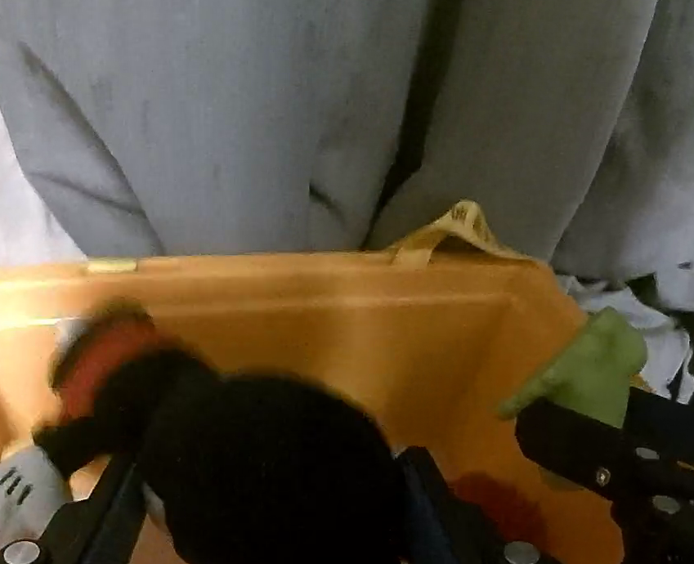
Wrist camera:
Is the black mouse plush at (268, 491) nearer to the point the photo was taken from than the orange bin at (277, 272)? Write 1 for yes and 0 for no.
1

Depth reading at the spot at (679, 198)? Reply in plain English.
From where the picture was taken, the spot at (679, 198) is about 29.5 cm away.

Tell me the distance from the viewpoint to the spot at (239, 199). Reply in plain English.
Relative to the camera, the spot at (239, 199) sits at a depth of 20.7 cm.

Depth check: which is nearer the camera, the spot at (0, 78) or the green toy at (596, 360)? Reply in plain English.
Out of the spot at (0, 78) and the green toy at (596, 360), closest to the camera is the green toy at (596, 360).

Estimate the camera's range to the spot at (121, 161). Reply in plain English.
The spot at (121, 161) is at a depth of 18.2 cm.

